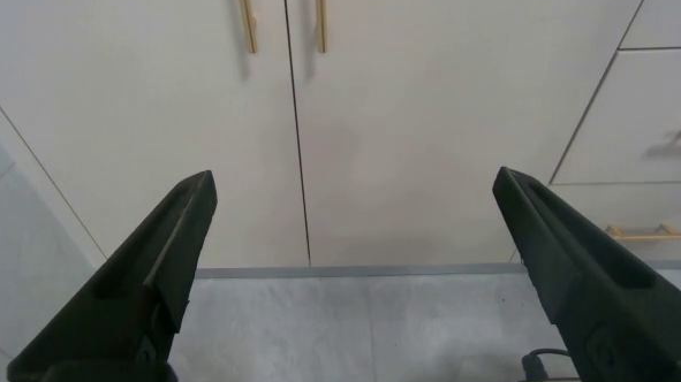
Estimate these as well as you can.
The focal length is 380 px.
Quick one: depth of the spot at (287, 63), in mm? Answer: Around 468 mm.
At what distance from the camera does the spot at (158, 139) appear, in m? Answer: Around 0.531 m.
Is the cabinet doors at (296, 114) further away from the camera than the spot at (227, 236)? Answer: No.
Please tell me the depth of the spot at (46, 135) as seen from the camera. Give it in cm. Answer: Around 51.5 cm.
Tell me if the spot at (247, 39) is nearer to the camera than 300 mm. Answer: No.
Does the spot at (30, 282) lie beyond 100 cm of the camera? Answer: No.
